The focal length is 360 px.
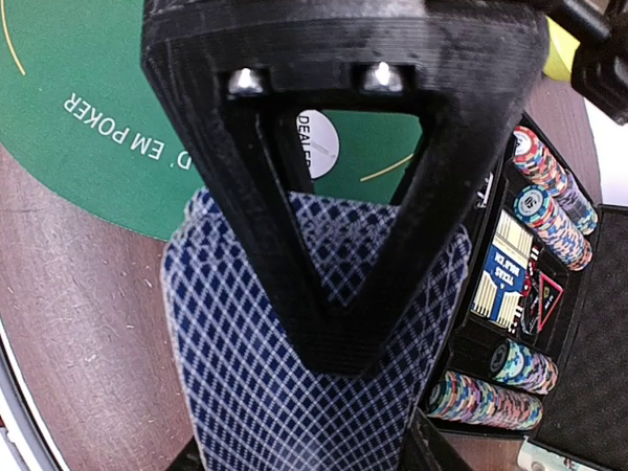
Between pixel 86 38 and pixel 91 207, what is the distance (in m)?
0.109

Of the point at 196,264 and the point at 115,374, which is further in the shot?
the point at 115,374

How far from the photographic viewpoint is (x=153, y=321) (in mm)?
192

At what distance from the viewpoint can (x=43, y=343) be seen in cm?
16.3

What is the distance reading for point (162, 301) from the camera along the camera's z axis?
19.4cm

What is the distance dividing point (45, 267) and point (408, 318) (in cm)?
19.8

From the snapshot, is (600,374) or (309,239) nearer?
(309,239)

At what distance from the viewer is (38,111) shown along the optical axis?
0.519ft

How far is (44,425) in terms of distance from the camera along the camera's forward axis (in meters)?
0.159

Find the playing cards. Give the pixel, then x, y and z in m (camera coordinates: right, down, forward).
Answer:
(273, 427), at (-0.009, 0.041, 0.068)

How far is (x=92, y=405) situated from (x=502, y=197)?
1.074ft

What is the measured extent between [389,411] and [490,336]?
0.252 meters

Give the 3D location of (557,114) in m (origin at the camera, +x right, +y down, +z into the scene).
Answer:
(0.313, -0.155, 0.365)

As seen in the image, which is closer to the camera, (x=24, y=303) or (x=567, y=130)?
(x=24, y=303)

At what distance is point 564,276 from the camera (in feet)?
1.073

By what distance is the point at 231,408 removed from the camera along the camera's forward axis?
6.4cm

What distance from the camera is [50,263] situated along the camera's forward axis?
0.546 feet

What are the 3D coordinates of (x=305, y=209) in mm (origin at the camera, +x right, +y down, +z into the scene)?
(-2, -6, 77)
